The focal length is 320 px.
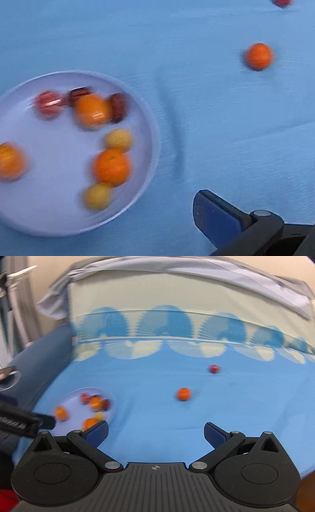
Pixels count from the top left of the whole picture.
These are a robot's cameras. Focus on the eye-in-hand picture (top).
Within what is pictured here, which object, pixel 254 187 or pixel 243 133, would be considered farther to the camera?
pixel 243 133

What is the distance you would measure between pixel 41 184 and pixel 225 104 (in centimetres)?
24.1

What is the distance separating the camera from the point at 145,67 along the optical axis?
424 millimetres

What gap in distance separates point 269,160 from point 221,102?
3.79 inches

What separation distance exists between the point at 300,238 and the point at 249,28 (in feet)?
1.454

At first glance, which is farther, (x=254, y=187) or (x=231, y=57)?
(x=231, y=57)

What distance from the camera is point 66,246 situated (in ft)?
0.947

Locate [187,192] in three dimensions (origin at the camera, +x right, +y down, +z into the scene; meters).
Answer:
(0.033, 0.067, 0.330)

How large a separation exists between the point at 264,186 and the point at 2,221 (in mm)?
285

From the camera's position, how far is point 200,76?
420 millimetres

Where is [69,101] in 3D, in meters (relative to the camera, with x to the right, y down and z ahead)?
(-0.103, -0.032, 0.363)

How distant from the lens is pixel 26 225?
279 mm

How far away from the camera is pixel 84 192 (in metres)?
0.306

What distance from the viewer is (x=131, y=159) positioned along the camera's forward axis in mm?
339

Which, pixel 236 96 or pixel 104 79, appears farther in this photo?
pixel 236 96

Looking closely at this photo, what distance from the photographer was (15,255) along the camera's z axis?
27.6cm

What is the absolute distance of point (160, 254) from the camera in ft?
0.968

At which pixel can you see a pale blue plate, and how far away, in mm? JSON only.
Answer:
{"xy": [14, 214], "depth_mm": 291}
